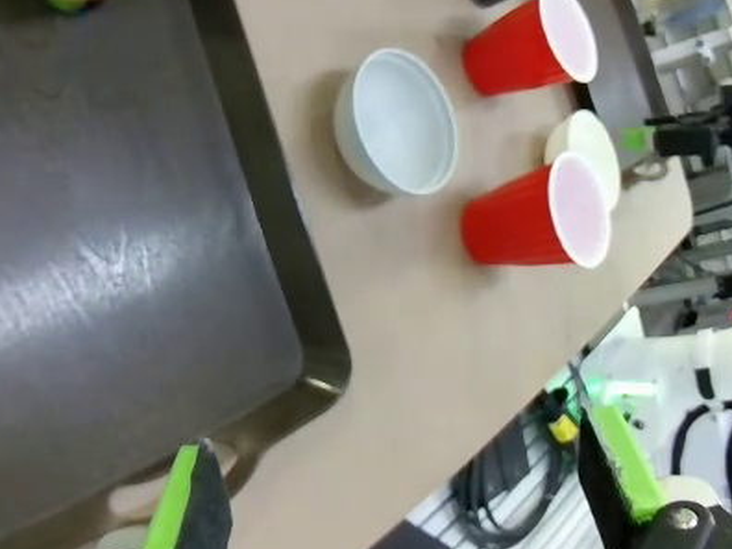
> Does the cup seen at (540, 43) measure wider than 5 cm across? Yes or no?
Yes
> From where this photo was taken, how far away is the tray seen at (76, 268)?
36.4 cm
